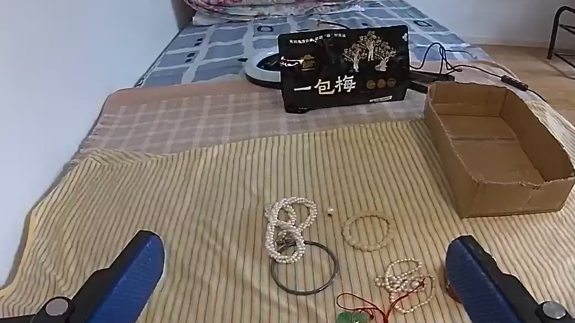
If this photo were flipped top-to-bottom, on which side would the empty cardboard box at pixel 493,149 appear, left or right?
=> right
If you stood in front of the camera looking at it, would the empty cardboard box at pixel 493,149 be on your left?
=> yes
